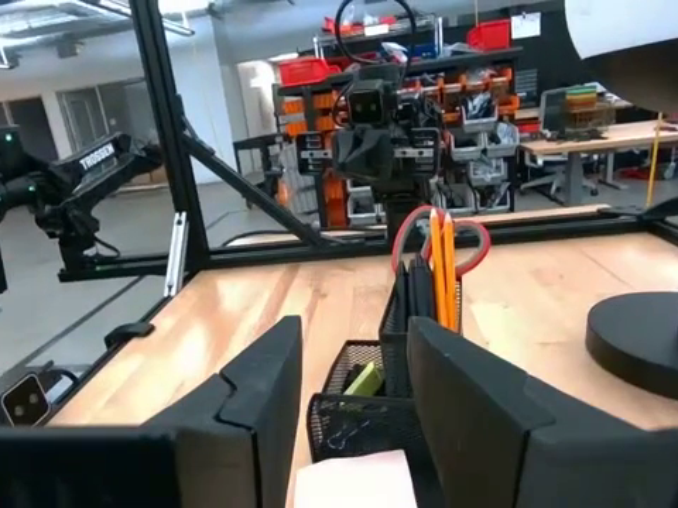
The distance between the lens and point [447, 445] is 83 mm.
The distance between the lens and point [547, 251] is 686 mm.
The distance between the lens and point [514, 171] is 2215 mm.
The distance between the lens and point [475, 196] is 2218 mm.
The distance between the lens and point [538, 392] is 68 mm.
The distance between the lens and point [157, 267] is 796 mm.
